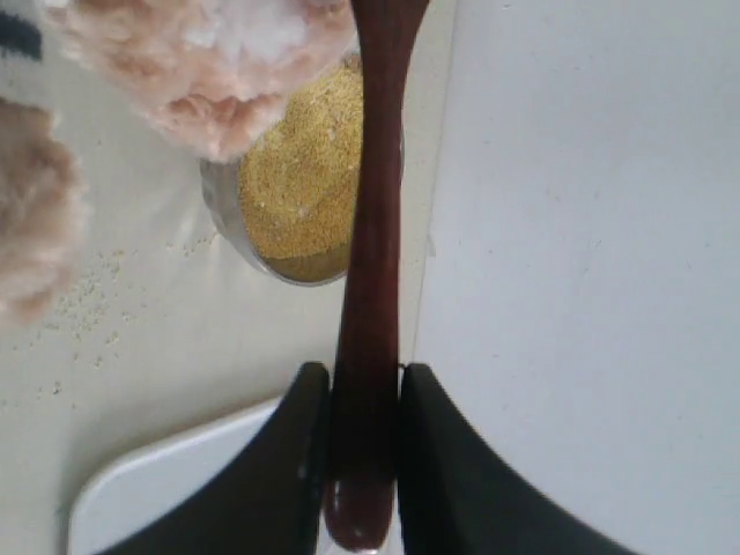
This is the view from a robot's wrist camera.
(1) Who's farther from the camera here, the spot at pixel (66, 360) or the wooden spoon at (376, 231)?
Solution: the spot at pixel (66, 360)
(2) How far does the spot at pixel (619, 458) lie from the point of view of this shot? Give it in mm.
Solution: 472 millimeters
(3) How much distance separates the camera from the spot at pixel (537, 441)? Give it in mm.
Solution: 521 millimeters
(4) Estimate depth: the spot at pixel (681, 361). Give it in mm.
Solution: 428 millimeters
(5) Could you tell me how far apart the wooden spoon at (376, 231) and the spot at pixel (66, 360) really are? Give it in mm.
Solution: 256 millimeters
